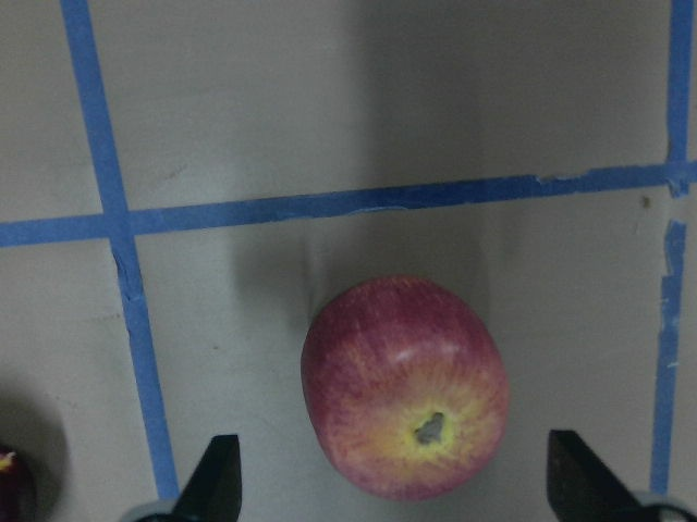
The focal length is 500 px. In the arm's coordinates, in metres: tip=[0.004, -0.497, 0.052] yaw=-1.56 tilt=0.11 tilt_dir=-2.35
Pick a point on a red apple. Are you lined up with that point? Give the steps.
Red apple: at (405, 383)
Going straight down, the gripper lands at: (388, 435)
Offset right in the image ≈ 0.005 m
Offset up in the image ≈ 0.018 m
Image right, in the arm's axes = (cos(yaw), sin(yaw)) = (cos(-1.56), sin(-1.56)) = (0.011, -1.000)
Image up, in the arm's axes = (-sin(yaw), cos(yaw)) = (1.000, 0.011)
Move = offset right × image right + offset up × image up = 0.005 × (0.011, -1.000) + 0.018 × (1.000, 0.011) = (0.018, -0.005) m
Target = tip + move = (0.004, -0.497) + (0.018, -0.005) = (0.022, -0.502) m
Distance to move = √(0.018² + (-0.005)²) = 0.019 m
Lined up (within 0.02 m)? 0.019 < 0.02, so yes
